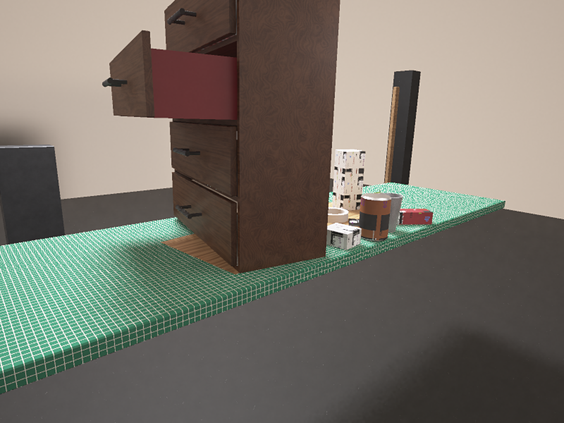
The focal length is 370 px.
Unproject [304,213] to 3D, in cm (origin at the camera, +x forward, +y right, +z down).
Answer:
(76.2, 4.5, 0.4)

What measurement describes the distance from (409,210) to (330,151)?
454 mm

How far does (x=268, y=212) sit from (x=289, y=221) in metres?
0.052

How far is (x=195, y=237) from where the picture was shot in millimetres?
920

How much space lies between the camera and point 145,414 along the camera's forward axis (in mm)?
1326

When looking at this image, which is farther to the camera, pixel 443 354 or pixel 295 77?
pixel 443 354

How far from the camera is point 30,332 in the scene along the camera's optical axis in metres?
0.508

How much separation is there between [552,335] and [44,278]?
2.230m

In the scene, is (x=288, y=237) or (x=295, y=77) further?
(x=288, y=237)

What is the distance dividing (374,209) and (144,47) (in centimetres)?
60.1

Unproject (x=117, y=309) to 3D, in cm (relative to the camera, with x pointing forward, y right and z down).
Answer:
(57.3, -25.2, 15.1)

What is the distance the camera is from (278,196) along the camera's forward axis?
0.722m

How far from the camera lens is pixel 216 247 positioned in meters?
0.788

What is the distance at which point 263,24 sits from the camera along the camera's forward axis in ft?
2.071

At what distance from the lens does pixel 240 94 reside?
63.8 centimetres

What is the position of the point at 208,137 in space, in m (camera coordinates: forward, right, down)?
(0.761, -0.150, -0.152)

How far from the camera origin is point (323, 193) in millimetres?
776

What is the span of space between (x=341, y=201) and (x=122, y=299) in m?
0.791

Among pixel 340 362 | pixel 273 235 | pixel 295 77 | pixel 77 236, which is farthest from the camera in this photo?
pixel 340 362

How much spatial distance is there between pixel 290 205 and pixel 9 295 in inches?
19.72

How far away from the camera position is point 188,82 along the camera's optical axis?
607mm

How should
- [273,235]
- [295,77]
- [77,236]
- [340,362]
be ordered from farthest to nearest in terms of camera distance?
[340,362]
[77,236]
[273,235]
[295,77]
